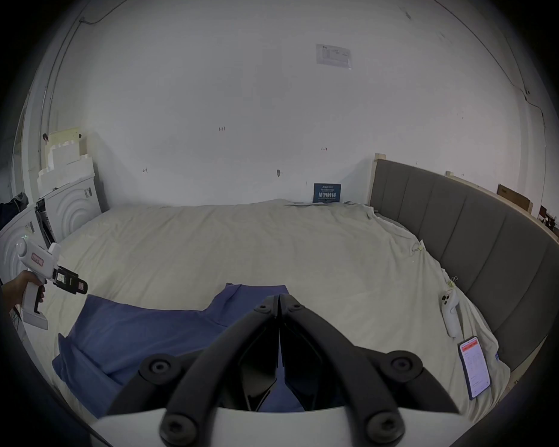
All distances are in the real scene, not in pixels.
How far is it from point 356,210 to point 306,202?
33.1 cm

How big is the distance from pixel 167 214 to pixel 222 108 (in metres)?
0.70

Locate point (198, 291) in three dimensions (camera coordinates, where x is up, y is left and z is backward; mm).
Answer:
(-176, 208, -386)

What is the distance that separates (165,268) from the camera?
1.476 feet

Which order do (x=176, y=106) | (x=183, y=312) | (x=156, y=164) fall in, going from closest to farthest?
(x=183, y=312) < (x=176, y=106) < (x=156, y=164)

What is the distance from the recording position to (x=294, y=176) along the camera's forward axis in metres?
1.01

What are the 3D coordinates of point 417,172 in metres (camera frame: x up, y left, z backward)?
(0.209, -0.565, -0.531)

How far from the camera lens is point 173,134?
2.842 ft

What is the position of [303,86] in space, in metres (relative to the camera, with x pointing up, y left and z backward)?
(0.790, -0.136, -0.771)

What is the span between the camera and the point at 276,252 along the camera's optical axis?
541 millimetres

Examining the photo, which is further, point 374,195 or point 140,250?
point 374,195

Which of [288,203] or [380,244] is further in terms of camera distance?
[288,203]

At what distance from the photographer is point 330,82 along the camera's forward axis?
2.468 feet

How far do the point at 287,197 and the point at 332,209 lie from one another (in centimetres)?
29.8

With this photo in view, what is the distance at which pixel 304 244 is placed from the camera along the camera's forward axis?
1.896ft

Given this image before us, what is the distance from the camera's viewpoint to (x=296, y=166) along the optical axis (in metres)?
0.98

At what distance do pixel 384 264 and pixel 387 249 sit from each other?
8.9 cm

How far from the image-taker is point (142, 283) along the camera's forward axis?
1.242ft

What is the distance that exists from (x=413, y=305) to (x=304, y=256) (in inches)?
13.77

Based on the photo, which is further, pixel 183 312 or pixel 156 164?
pixel 156 164

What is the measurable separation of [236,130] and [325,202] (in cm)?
71.2

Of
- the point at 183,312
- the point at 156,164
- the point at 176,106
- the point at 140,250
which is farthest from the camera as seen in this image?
the point at 156,164

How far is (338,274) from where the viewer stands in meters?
0.44
